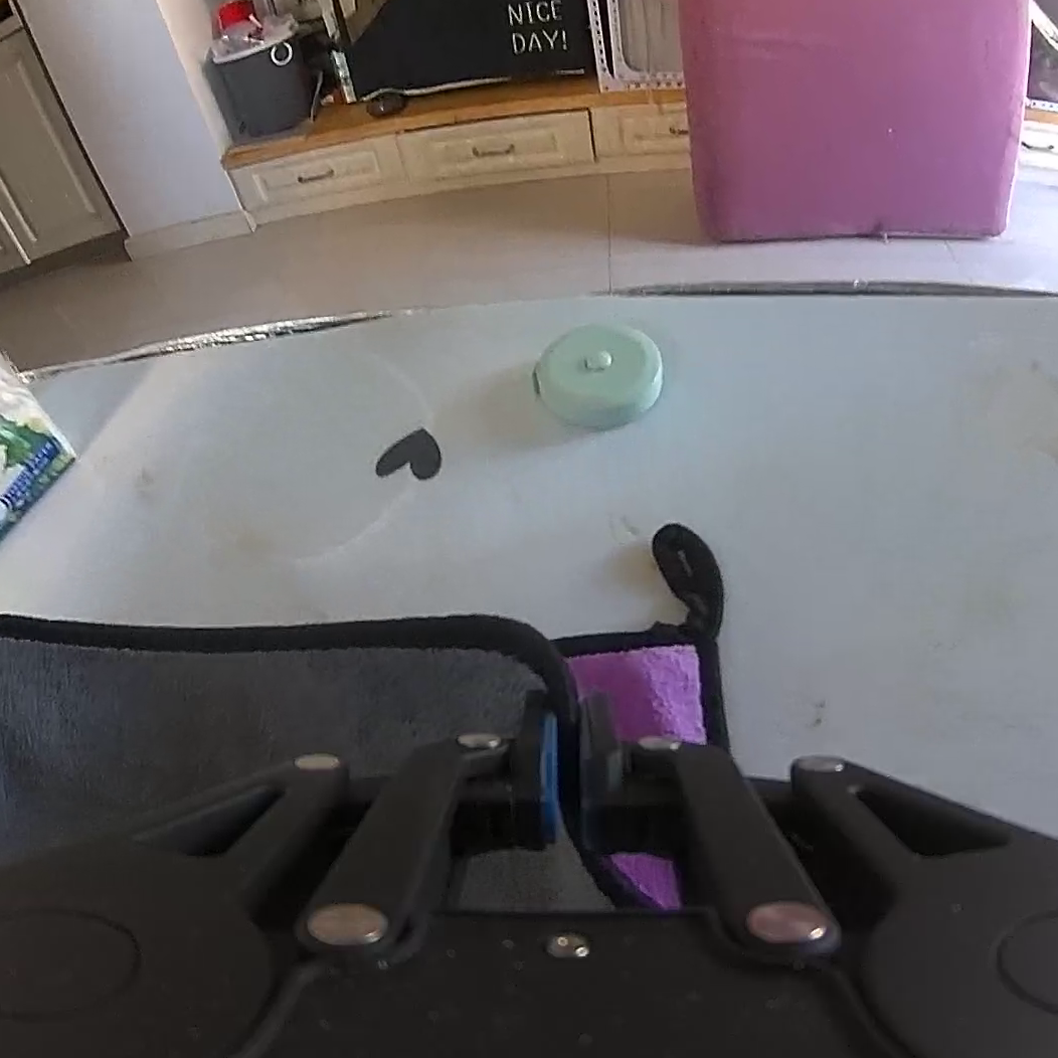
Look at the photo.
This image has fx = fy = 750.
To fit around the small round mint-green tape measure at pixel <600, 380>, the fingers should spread 5 centimetres.
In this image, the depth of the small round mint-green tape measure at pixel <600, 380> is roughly 29 centimetres.
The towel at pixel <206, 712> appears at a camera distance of 22 centimetres.
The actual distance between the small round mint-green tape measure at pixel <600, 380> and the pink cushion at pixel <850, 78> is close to 136 centimetres.
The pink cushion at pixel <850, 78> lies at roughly 122 centimetres from the camera.
